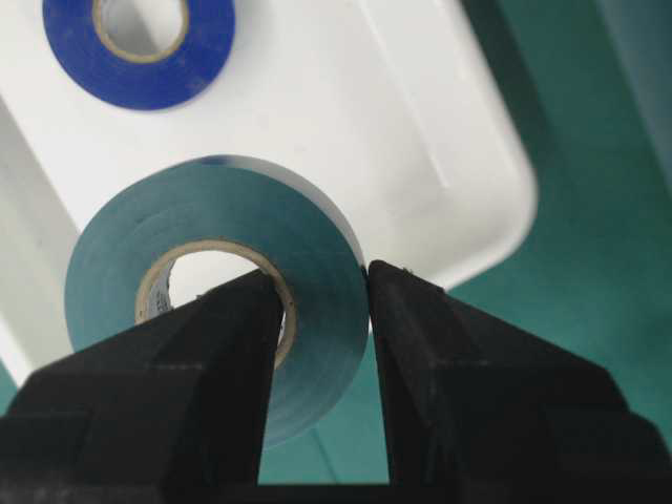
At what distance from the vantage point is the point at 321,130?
0.31 m

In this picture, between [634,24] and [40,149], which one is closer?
[40,149]

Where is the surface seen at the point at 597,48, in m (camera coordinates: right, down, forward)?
(0.130, -0.105, 0.334)

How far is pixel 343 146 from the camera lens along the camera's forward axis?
31.6 centimetres

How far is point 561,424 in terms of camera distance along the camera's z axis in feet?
0.26

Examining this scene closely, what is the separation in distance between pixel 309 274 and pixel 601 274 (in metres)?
0.25

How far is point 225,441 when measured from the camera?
10.6cm

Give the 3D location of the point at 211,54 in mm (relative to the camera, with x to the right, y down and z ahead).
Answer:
(-50, -86, 281)

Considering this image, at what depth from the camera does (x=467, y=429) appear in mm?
79

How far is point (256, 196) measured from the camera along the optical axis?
0.14 m

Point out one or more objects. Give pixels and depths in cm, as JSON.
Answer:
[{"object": "teal tape roll", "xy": [229, 210], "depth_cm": 13.9}]

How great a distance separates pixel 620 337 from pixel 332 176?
0.17 meters

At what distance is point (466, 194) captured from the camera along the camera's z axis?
31.7 cm

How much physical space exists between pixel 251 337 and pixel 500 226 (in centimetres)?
19.4

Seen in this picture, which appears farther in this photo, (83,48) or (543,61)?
(543,61)

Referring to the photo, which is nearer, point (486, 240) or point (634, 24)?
point (486, 240)

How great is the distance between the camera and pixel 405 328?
4.47 inches

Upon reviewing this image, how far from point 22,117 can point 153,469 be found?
0.25 meters
